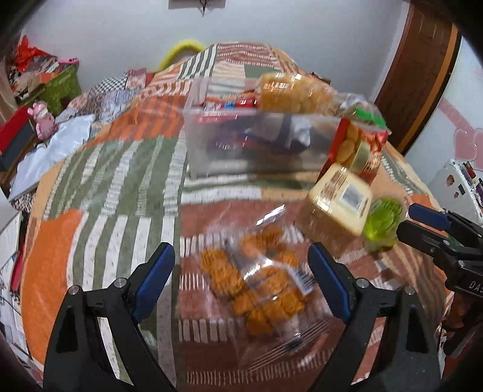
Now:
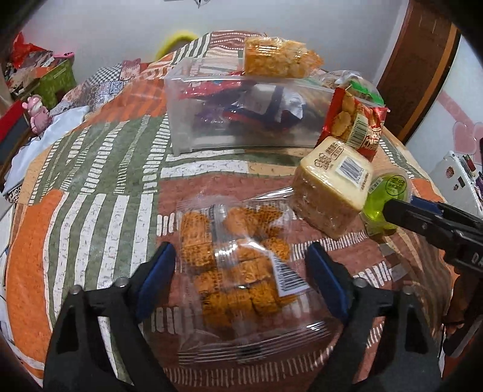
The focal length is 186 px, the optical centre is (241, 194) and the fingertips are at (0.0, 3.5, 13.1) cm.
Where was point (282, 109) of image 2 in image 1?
[291, 136]
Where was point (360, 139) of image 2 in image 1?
[362, 164]
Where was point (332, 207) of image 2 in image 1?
[335, 233]
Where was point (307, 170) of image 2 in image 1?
[314, 200]
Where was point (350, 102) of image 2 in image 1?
[354, 131]
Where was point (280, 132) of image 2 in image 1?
[289, 156]
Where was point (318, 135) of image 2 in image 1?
[324, 159]
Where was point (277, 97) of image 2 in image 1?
[287, 124]
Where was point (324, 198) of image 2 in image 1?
[328, 225]
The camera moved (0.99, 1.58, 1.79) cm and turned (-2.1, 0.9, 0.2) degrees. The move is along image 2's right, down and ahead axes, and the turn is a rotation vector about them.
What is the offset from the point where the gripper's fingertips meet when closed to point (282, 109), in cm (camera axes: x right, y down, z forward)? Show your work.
Match in image 1: (291, 136)
Lens distortion: too large to triangulate
Depth by eye ~ 15.7 cm
Right of the camera ~ 3.7 cm
Down from the camera ~ -8.0 cm
Offset = (right, down, depth) - fingertips = (3.7, -8.0, 15.7) - (0.0, 3.5, 13.1) = (3.7, -11.5, 2.6) cm
Between the fingers? no
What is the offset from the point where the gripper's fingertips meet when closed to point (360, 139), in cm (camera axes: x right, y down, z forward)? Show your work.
Match in image 1: (362, 164)
Lens distortion: too large to triangulate
Depth by eye ~ 15.0 cm
Right of the camera ~ 11.7 cm
Down from the camera ~ -5.5 cm
Offset = (right, down, depth) - fingertips = (11.7, -5.5, 15.0) - (0.0, 3.5, 13.1) = (11.7, -9.0, 1.9) cm
Between the fingers? no
